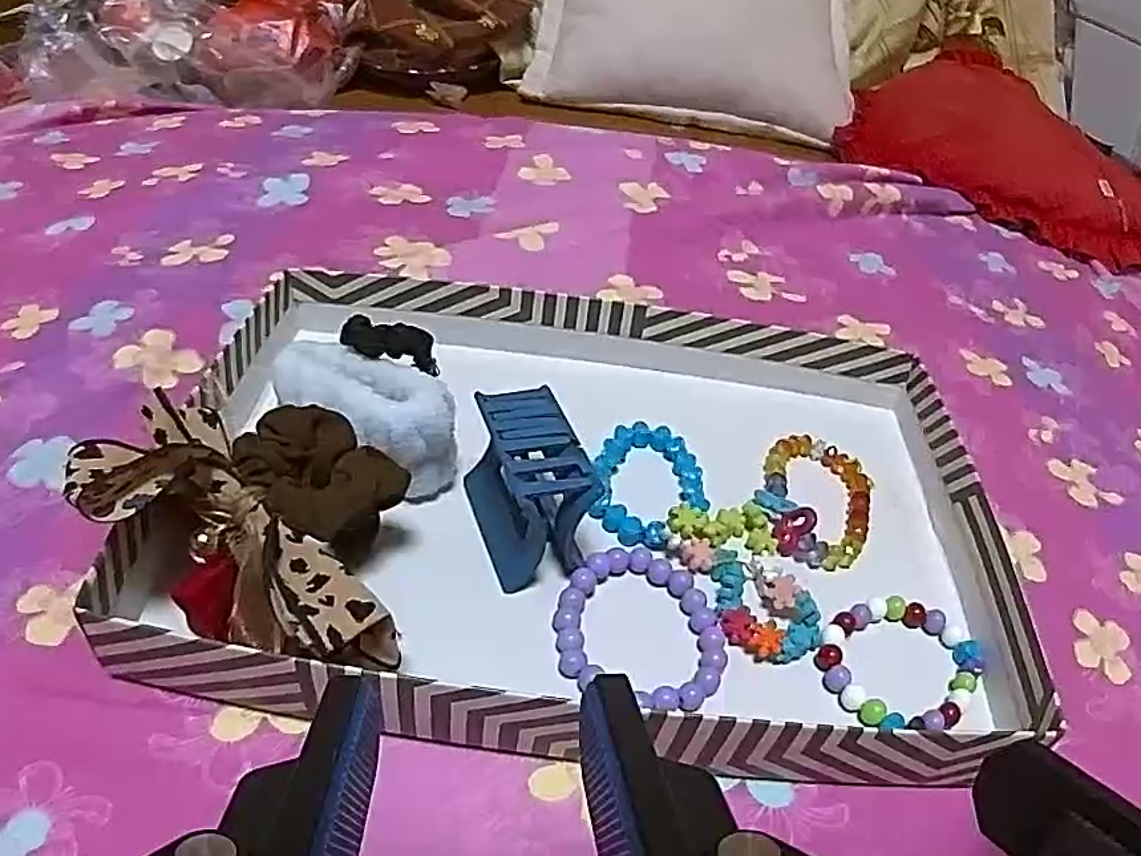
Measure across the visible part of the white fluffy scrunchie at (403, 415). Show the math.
Physical span ~ 8.2 cm
Edge pixels: (301, 343), (456, 464)
Span in pixels = sqrt((456 - 301)**2 + (464 - 343)**2) = 197 px
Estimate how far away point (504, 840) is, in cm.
22.9
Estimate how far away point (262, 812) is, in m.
0.088
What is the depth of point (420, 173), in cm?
60.3
